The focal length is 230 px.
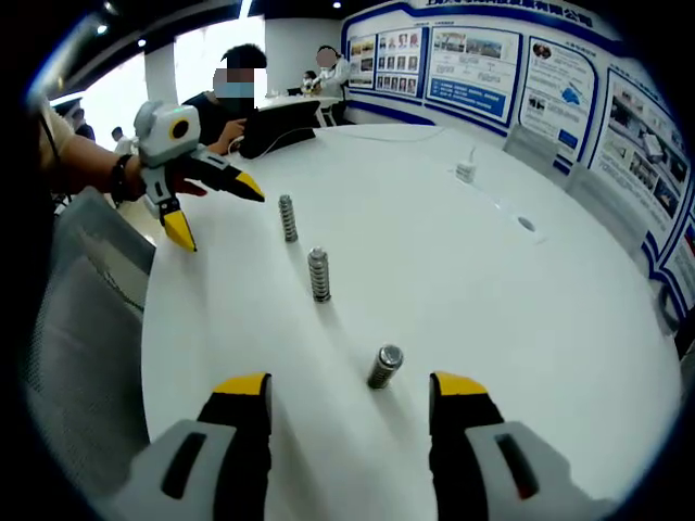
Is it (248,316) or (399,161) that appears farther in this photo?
(399,161)

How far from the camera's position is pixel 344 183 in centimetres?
37.5

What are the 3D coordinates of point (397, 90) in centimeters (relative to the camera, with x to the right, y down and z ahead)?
(63.1, -239.0, 234.7)

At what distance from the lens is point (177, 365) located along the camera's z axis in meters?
0.151

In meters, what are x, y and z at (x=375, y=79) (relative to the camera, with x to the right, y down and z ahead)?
(0.365, -2.852, 2.576)

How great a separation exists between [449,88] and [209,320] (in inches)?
109.06

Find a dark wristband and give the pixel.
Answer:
(117,174)

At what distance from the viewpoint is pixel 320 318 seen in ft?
0.651

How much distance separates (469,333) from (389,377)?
0.343 feet

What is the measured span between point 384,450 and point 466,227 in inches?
11.81

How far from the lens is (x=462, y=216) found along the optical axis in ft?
1.063

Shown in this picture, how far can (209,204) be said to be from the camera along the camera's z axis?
336mm

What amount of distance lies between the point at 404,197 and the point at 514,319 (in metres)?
0.248

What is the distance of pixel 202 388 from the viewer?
0.142 metres

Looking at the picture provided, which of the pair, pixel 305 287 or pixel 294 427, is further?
pixel 305 287

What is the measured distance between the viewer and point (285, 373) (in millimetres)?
161

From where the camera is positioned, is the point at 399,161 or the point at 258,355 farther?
the point at 399,161

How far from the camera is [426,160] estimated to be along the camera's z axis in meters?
0.491
